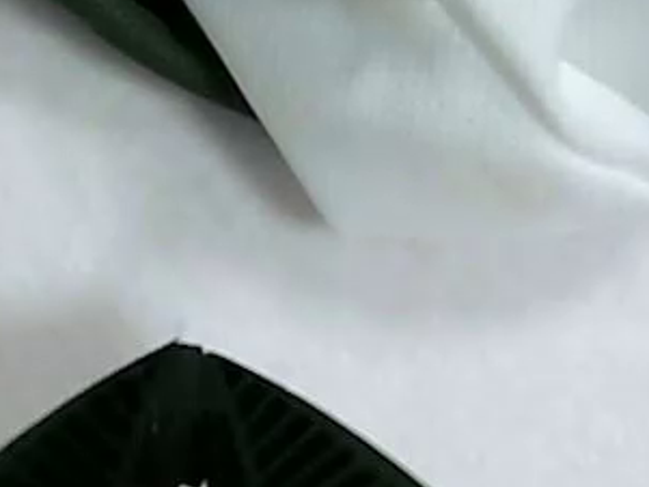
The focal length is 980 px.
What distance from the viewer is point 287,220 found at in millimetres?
176

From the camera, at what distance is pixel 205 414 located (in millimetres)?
125

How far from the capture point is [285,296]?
17.4 centimetres

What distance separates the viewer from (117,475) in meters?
0.11

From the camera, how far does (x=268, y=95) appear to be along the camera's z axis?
0.16 meters
